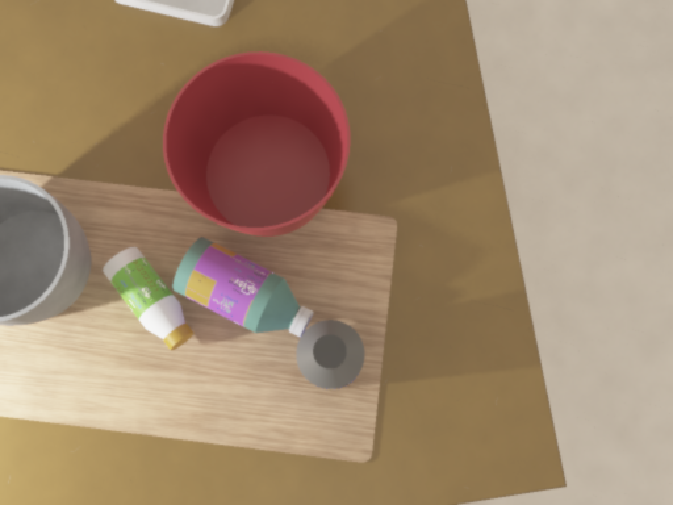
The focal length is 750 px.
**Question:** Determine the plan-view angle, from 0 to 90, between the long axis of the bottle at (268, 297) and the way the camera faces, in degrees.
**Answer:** 61°

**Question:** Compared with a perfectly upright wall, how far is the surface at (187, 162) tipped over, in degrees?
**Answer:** 9°

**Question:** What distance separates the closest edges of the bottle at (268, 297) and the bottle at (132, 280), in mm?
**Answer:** 5 millimetres

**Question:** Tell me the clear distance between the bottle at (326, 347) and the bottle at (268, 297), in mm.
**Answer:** 6 millimetres

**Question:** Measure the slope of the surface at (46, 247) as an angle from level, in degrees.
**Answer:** 0°

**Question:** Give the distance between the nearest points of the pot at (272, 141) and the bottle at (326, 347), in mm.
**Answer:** 96 millimetres

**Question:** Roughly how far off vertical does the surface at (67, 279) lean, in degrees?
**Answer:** 1°

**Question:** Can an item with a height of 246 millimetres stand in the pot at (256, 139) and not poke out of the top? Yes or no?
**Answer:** no

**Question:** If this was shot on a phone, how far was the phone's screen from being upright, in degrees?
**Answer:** 79°

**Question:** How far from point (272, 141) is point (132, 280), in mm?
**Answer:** 220 millimetres

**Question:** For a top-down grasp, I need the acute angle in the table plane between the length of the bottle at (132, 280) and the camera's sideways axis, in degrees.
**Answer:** 51°

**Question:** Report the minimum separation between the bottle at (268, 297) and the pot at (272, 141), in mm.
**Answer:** 22 millimetres

